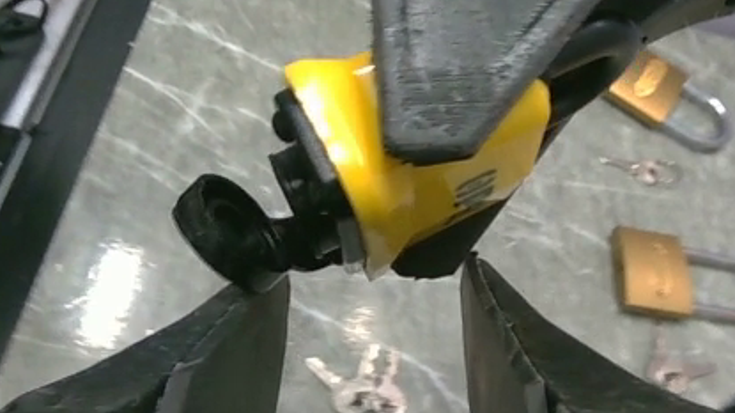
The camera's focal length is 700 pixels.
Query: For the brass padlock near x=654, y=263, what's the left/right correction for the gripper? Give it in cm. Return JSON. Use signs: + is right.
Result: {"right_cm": 16.8}
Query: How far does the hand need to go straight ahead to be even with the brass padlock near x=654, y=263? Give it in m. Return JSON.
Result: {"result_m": 0.169}
